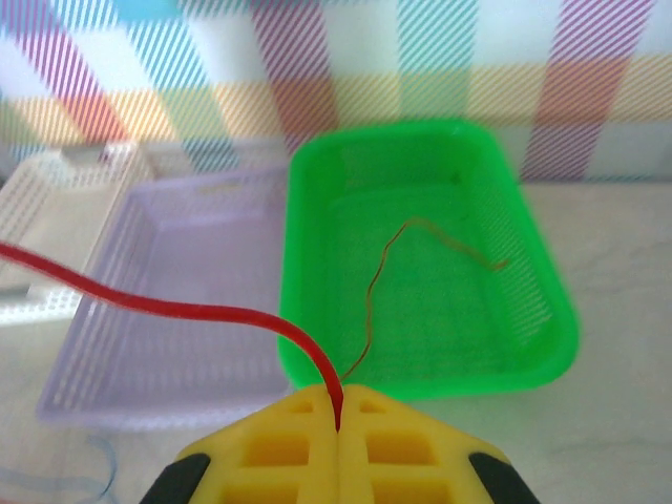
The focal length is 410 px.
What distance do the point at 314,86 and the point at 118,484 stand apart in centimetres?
51.8

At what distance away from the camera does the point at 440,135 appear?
0.555 metres

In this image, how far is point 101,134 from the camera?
2.222ft

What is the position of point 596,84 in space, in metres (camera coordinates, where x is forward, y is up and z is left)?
(0.496, 0.205, -0.323)

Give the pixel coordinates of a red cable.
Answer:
(159,305)

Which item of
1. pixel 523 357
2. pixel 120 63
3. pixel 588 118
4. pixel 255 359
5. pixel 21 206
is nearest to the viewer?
pixel 523 357

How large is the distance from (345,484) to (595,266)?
0.537 meters

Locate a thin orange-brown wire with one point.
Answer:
(379,273)

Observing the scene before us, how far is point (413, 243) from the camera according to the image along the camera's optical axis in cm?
54.6

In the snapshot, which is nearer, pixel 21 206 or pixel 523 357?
pixel 523 357

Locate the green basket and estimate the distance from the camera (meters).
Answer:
(525, 264), 0.414 meters

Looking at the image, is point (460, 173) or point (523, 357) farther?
point (460, 173)

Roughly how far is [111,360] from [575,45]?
0.658m

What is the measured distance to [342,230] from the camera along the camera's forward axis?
576 mm

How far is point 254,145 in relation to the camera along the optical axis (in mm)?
647

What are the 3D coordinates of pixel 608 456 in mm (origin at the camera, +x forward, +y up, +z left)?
(369, -183, -250)

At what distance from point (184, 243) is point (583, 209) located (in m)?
0.563

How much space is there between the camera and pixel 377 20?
477 millimetres

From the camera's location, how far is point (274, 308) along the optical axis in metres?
0.518

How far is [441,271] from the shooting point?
51.2 cm
